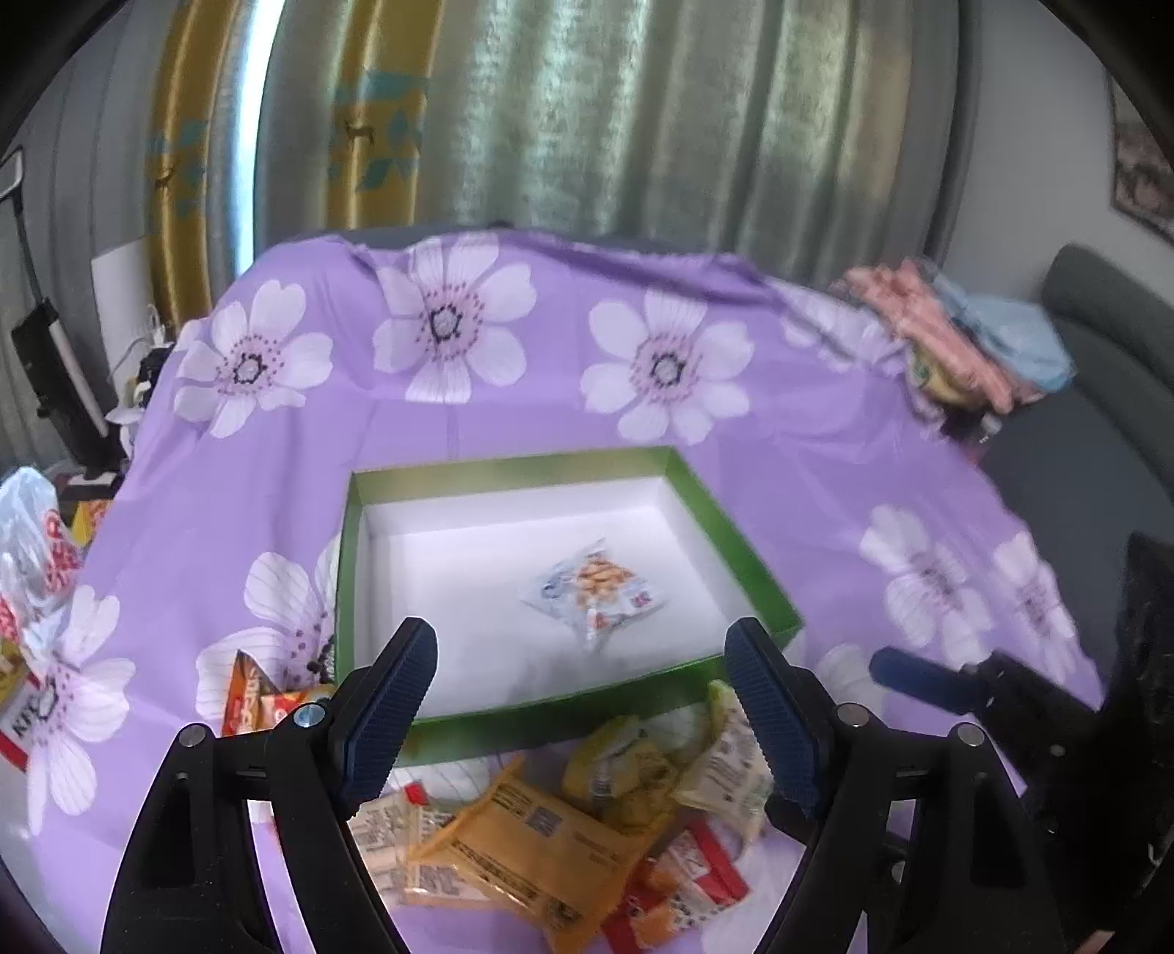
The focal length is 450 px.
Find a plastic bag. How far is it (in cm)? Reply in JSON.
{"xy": [585, 591], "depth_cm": 28.7}
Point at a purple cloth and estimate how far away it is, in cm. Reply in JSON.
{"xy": [340, 359], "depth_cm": 52.5}
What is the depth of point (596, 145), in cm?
74.4
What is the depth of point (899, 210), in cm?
86.1
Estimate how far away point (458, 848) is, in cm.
15.1
